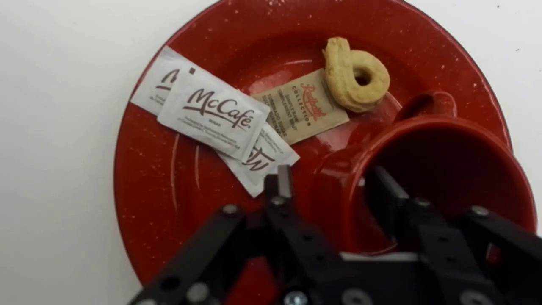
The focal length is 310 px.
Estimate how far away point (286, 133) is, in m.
0.226
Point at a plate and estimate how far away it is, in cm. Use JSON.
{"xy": [146, 169], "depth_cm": 20.5}
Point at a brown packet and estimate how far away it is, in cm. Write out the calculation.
Location: (303, 106)
Edge pixels: (267, 122), (331, 95)
Size in the image = √((331 − 267)² + (122 − 95)²) = 69 px
Real size ≈ 5.0 cm
Distance = focal length × real size ÷ size in the image = 310 × 5.0 ÷ 69 = 22.5 cm
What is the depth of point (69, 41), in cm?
22.3
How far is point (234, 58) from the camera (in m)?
0.218
